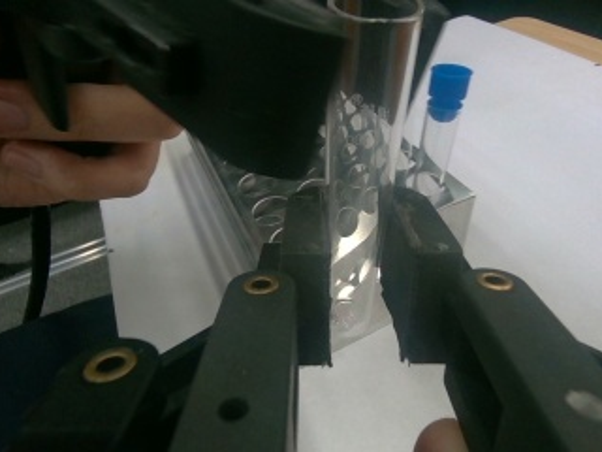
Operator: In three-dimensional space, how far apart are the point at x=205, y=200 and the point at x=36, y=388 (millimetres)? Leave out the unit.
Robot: 165
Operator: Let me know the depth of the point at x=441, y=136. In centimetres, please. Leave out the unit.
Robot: 17.5
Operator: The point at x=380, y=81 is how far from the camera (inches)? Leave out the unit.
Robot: 2.7
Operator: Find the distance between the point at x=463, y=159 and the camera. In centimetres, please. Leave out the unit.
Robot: 31.9
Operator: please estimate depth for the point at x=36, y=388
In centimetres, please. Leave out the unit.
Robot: 26.8
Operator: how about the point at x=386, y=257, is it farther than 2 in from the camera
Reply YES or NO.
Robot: YES
